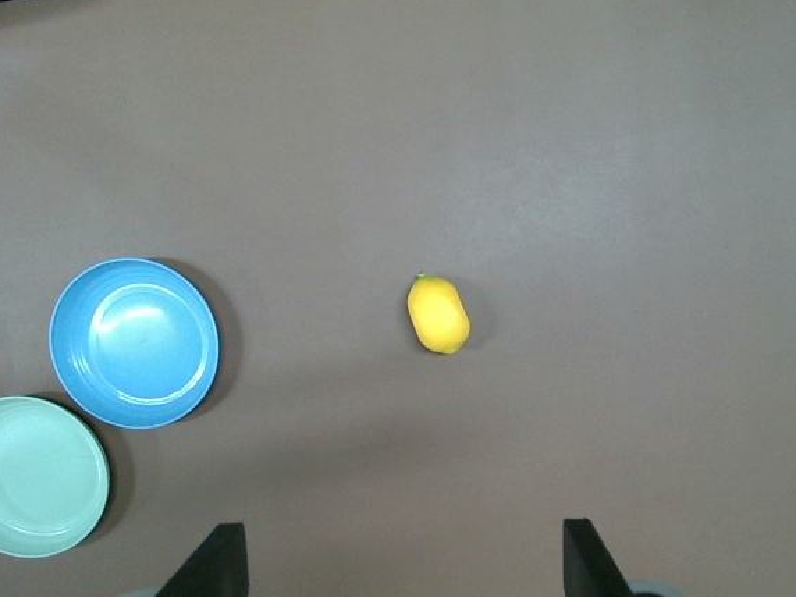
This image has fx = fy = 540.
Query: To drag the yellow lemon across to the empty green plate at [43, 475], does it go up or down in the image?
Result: Down.
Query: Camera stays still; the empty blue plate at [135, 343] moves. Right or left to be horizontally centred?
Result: Right.
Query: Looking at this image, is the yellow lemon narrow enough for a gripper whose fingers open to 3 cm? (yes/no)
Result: No.
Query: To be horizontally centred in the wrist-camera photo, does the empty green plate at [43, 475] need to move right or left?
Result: Right.
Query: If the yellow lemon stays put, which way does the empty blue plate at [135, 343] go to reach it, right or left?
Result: Right.
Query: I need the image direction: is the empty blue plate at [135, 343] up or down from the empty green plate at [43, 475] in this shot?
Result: Up.
